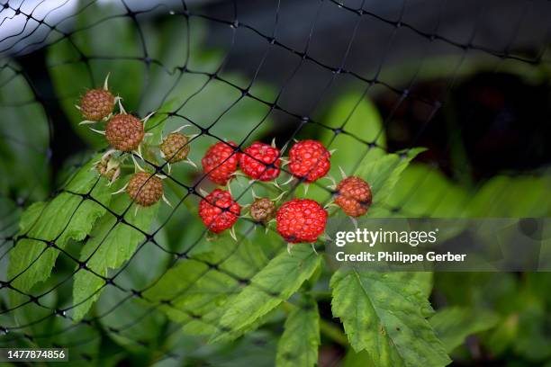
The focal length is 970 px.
The spot at pixel (549, 216) nearer to the lens than the green leaf seen at (55, 228)?
nope

What distance is the raspberry seen at (301, 220) from the camera at? Reply in plain English.
The distance between the camera and the raspberry seen at (301, 220) comes out to 0.267 m.

The raspberry seen at (301, 220) to the green leaf seen at (55, 228), how far? Reply in plain English.
The Euclidean distance from the raspberry seen at (301, 220) to the green leaf seen at (55, 228) measures 0.072 m.

Depth to the spot at pixel (35, 219), please. Reply in plain English.
The picture puts the spot at pixel (35, 219) at a depth of 0.295 m.

Tell me the distance between the camera and the spot at pixel (307, 150). Reply in plain English.
Relative to the camera, the spot at pixel (307, 150) sits at a depth of 0.279 m.

What depth does the camera see the spot at pixel (23, 265) at? Reply in plain English.
The camera sees the spot at pixel (23, 265) at a depth of 0.288 m.

